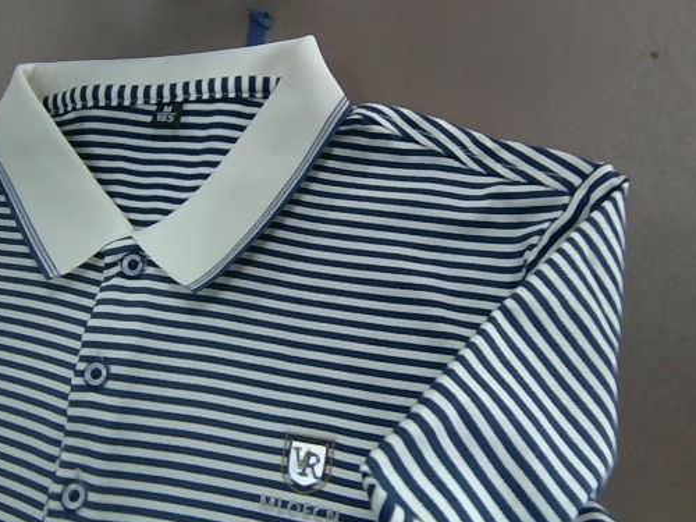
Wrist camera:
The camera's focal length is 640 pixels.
> Guess how far the surface at x=654, y=85 is from the lens. I need it in millimetres. Leave out the unit.
272
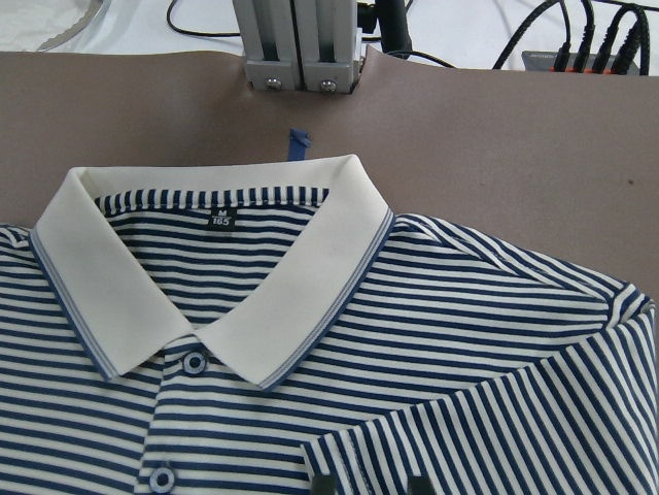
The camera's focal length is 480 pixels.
> Guess how far the surface at x=252, y=221 is from the lens. I need it in millimetres. Leave out the unit.
255
